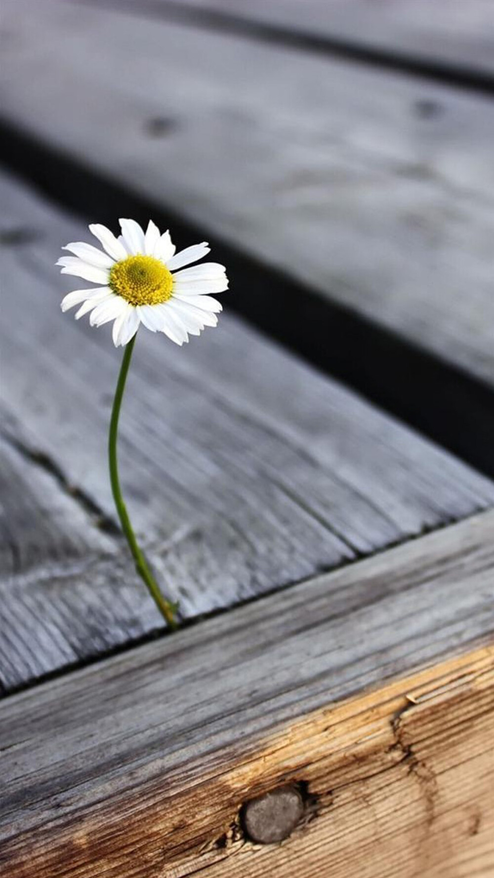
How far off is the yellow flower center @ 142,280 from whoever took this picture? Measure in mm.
365 millimeters
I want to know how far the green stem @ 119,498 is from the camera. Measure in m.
0.391 meters
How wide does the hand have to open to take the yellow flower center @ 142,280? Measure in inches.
0.6 inches
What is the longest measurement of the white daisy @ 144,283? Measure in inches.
1.5 inches
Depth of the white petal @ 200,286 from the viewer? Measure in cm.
36.8 centimeters
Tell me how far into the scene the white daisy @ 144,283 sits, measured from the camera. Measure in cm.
36.6 centimeters
